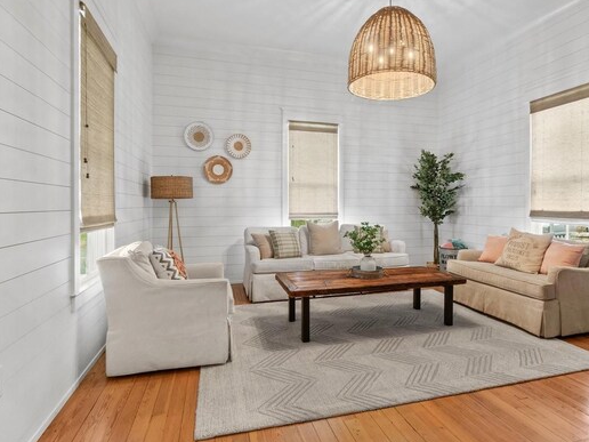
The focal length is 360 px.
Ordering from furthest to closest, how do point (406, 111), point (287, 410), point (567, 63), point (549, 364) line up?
point (406, 111) → point (567, 63) → point (549, 364) → point (287, 410)

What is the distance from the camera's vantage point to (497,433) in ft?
6.09

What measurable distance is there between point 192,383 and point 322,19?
13.6ft

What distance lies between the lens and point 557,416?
1.99 metres

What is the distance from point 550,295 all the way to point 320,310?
2.16 metres

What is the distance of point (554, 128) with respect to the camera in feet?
13.3

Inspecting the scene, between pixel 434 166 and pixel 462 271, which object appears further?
pixel 434 166

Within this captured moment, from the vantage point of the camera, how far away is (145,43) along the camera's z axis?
14.9ft

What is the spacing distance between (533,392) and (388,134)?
4.41m

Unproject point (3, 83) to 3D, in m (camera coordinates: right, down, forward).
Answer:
(-1.26, -0.59, 1.60)

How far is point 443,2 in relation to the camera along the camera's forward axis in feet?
12.9

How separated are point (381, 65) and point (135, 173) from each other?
2844mm

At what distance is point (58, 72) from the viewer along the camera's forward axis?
2.13 meters

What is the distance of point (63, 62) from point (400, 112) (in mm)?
4944

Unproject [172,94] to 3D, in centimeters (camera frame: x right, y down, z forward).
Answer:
(-168, -176, 505)

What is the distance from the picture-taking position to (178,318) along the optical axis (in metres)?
2.53

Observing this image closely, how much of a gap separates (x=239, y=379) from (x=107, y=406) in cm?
77

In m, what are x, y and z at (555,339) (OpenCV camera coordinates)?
(2.23, 1.02, 3.06)

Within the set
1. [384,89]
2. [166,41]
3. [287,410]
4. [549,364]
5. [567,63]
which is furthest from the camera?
[166,41]

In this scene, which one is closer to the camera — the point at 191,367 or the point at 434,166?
the point at 191,367

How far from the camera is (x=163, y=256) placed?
287 centimetres

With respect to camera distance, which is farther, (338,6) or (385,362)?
(338,6)

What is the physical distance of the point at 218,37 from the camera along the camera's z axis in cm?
488
